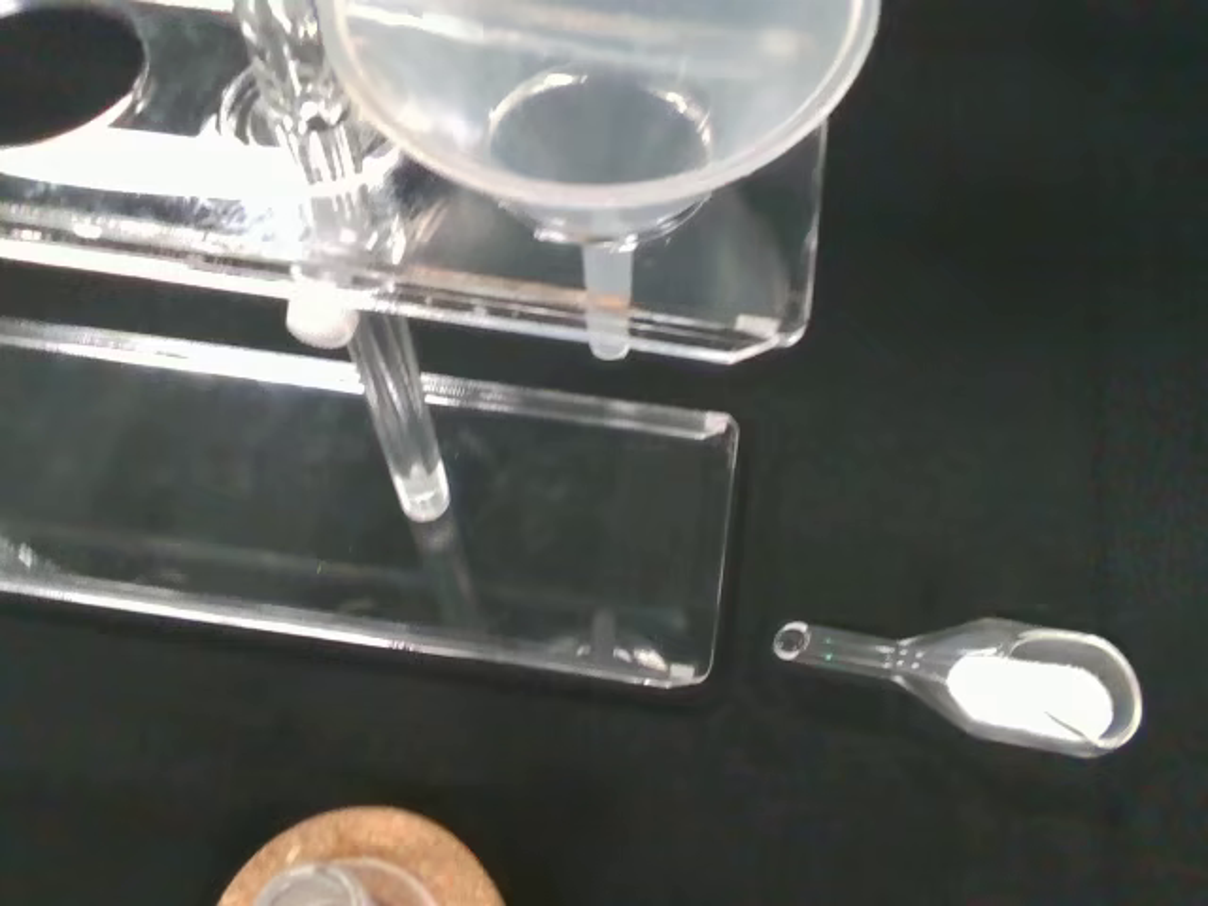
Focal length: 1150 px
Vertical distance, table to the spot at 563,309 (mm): 174
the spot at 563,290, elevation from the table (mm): 175
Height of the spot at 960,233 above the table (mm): 0
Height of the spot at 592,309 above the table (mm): 174
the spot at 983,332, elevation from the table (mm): 0
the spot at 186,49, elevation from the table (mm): 177
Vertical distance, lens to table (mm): 344
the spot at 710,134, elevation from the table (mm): 183
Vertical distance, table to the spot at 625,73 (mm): 179
